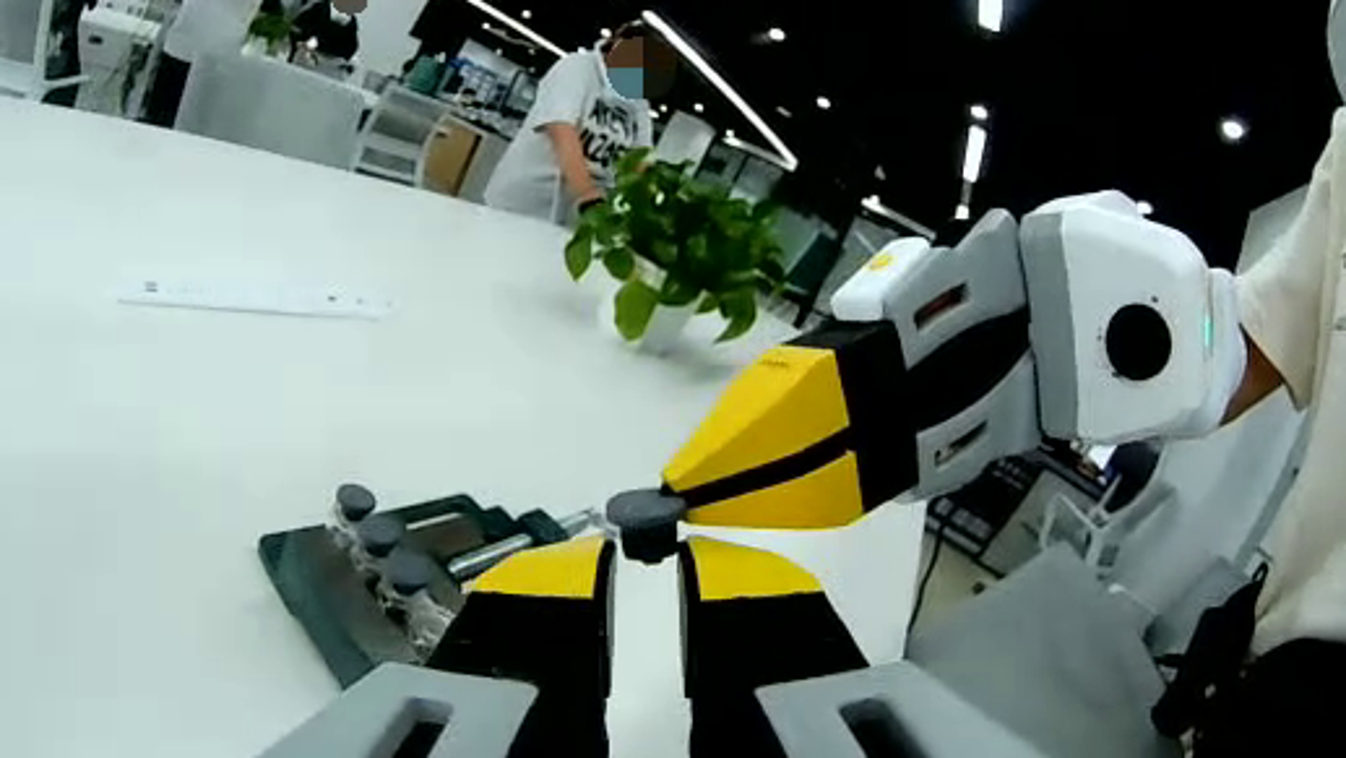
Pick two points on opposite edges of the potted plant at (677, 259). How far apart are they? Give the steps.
Actual size ≈ 26.3 cm
Edges: (637, 342), (716, 181)
Size in the image = √((716 − 637)² + (342 − 181)²) = 179 px
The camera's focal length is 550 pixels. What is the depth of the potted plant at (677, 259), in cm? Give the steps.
Distance from the camera = focal length × actual size ÷ size in the image = 550 × 26.3 ÷ 179 = 80.8 cm
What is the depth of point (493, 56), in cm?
560.3
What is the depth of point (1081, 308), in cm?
12.4
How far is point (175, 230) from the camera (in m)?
0.424
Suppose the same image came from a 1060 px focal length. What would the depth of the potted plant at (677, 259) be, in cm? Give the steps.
Distance from the camera = focal length × actual size ÷ size in the image = 1060 × 26.3 ÷ 179 = 155.7 cm
